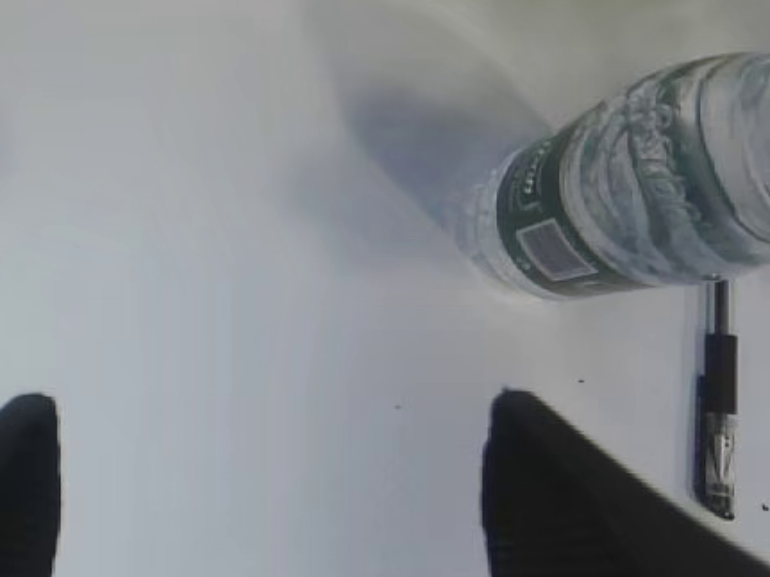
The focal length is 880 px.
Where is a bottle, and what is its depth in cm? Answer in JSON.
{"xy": [690, 181], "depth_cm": 21.6}
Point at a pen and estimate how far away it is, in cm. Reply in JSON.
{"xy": [722, 347], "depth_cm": 33.7}
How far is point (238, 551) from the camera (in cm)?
31.2
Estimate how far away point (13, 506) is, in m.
0.099
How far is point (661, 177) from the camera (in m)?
0.223
